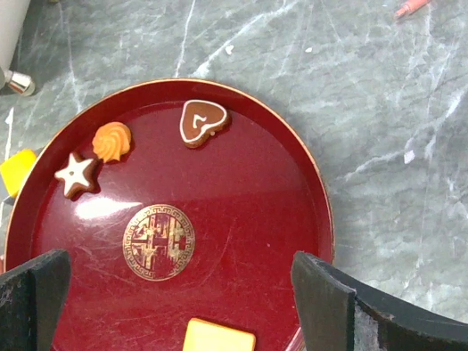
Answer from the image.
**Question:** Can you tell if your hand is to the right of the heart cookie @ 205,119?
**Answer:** no

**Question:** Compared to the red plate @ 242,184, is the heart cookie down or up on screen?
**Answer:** up

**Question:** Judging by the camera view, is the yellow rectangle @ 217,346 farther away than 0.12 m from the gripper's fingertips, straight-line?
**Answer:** yes

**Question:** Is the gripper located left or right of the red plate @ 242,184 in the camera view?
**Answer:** left

